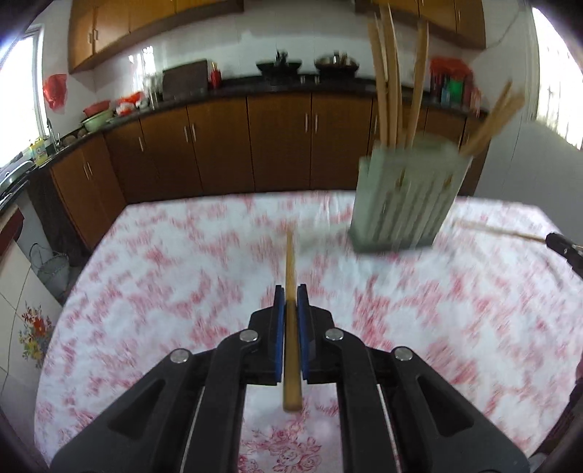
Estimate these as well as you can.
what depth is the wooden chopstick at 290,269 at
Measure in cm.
around 14.2 cm
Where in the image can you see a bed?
can't see any bed
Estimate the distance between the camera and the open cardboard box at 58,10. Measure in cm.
no open cardboard box in view
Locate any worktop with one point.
164,277
